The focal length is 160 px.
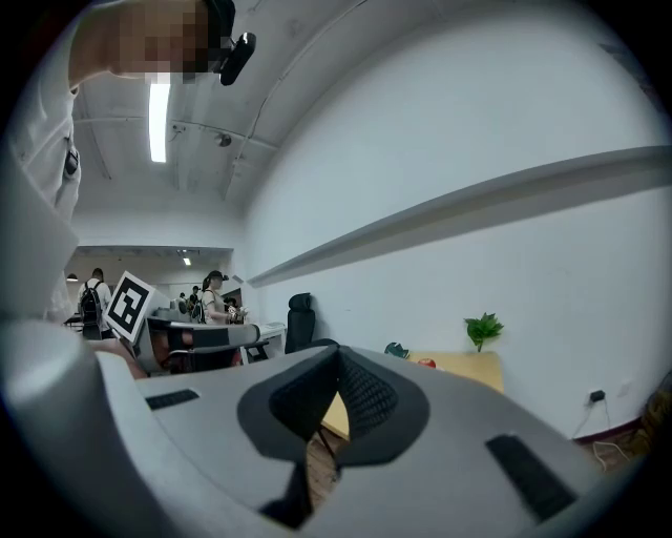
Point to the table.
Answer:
[471, 367]

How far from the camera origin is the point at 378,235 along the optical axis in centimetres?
101.0

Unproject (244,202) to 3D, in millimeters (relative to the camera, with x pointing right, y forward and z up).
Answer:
(-2062, 3074, 1453)

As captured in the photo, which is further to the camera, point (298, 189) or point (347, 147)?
point (298, 189)

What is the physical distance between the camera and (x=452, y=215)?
69.1 centimetres

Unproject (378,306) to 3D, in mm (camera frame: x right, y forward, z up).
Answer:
(270, 1004, -252)

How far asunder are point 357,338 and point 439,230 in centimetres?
91.1

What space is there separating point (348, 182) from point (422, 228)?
561 millimetres

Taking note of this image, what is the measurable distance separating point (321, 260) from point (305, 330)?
643 millimetres

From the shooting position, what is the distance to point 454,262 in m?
0.691

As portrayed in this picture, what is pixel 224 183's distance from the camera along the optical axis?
2562 mm

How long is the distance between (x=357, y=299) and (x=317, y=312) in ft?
1.665

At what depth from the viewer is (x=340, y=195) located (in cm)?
102.7

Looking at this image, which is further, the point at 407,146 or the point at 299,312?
the point at 299,312

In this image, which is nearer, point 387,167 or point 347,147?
point 387,167

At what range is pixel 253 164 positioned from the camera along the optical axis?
209.8 centimetres

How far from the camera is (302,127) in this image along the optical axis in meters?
1.460

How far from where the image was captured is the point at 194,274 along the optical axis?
485.9cm
